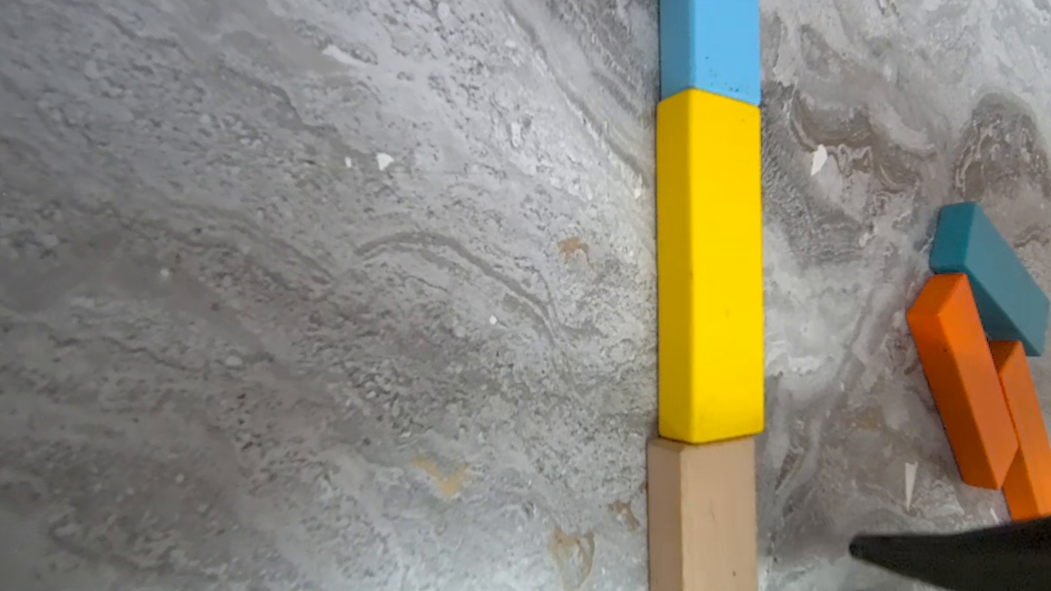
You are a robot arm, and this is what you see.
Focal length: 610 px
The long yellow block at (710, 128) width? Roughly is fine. 3 cm.
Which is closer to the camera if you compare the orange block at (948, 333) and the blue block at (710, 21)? The blue block.
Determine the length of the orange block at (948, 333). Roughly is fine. 9 cm.
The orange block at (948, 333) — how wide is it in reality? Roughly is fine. 3 cm.
